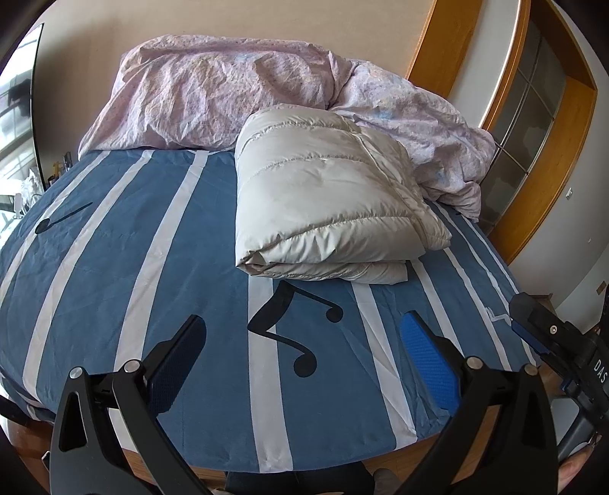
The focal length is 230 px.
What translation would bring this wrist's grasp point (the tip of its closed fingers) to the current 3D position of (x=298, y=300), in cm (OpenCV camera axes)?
(-0.5, 2.5, 12.8)

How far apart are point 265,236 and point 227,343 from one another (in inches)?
4.27

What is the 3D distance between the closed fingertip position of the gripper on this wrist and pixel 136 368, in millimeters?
93

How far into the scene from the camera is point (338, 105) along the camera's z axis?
1.650 ft

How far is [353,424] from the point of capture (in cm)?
16.9

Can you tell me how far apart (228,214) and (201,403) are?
255 mm

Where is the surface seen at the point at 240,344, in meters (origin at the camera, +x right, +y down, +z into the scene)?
(-0.060, 0.092, 0.204)

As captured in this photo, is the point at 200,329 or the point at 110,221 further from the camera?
the point at 110,221

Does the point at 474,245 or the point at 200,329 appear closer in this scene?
the point at 200,329

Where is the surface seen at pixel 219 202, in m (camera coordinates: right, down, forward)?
(-0.132, -0.070, 0.344)

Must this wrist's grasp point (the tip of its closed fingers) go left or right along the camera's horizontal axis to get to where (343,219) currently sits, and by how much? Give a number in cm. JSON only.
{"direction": "right", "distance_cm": 3.8}

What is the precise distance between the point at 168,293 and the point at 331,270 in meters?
0.182

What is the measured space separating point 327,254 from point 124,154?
50.2 cm

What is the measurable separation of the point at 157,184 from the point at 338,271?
0.330m

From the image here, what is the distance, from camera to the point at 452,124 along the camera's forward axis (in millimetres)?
501

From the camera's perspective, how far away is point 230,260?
0.272 metres

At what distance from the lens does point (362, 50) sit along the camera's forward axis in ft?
1.514

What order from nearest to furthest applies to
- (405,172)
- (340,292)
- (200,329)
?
(200,329), (340,292), (405,172)

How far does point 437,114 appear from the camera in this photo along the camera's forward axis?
0.483m

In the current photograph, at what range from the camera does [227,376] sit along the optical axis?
178 millimetres

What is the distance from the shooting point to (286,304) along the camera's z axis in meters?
0.252

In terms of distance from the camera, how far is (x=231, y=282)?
251 mm

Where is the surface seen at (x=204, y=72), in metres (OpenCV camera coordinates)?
(-0.213, -0.375, 0.368)

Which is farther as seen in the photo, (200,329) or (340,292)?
(340,292)

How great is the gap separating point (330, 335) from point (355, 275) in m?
0.082

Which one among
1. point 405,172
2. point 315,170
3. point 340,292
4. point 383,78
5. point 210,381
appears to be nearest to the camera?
point 210,381

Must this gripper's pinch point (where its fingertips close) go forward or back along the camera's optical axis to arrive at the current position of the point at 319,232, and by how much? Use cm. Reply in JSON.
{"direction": "forward", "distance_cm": 8.6}
